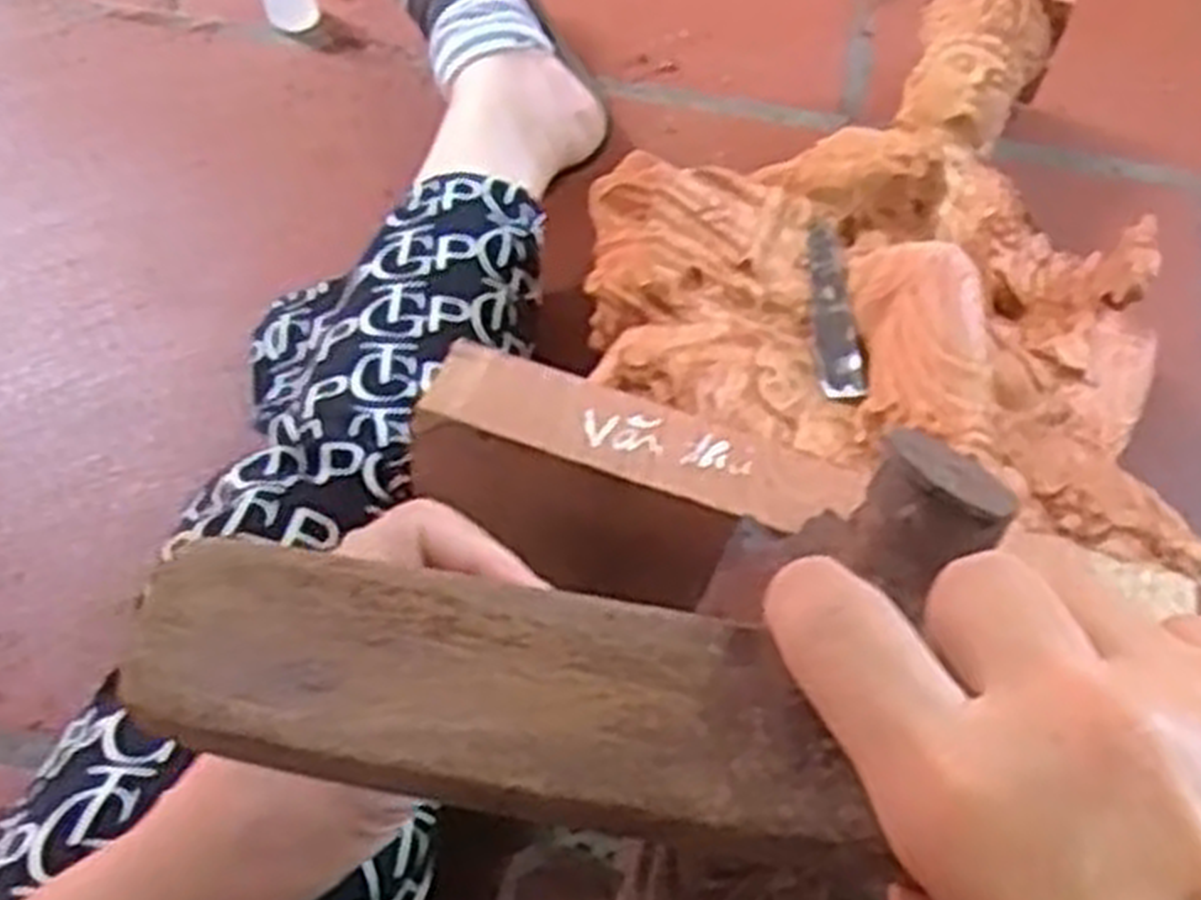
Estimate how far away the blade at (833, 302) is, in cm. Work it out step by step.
Opposite edges: (819, 222), (846, 402)
Physical size ≈ 9.4 cm
Apparent size = √((846 - 819)² + (402 - 222)²) = 182 px
Focal length ≈ 1250 px
Depth = focal length · physical size / apparent size = 1250 · 9.4 / 182 = 64.6 cm
